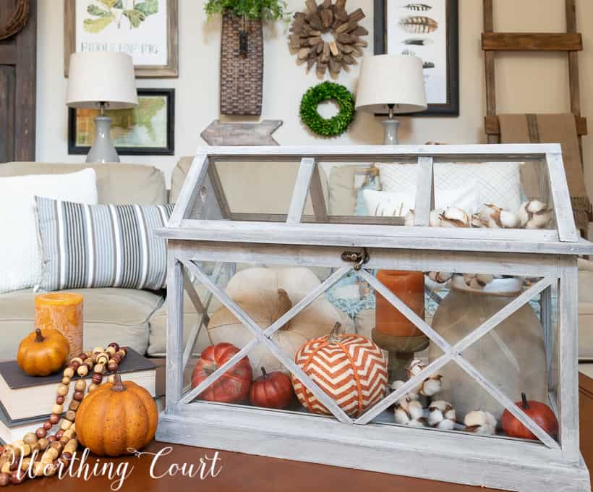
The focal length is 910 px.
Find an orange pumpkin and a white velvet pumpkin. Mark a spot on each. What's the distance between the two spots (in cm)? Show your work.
Orange pumpkin: pixel (342, 372), depth ≈ 137.4 cm
White velvet pumpkin: pixel (270, 307), depth ≈ 142.4 cm
Gap in the image plane ≈ 14.5 cm
Depth gap = 142.4 - 137.4 = 5.0 cm
Straight-line distance = √(gap in the image plane² + depth gap²) = √(14.5² + 5.0²) = 15.3 cm
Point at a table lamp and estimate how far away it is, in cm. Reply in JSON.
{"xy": [102, 93], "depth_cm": 381.4}
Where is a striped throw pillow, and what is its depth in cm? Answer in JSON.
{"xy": [102, 244], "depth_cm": 281.6}
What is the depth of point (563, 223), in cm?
127.5
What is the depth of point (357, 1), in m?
4.29
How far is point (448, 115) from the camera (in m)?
4.27
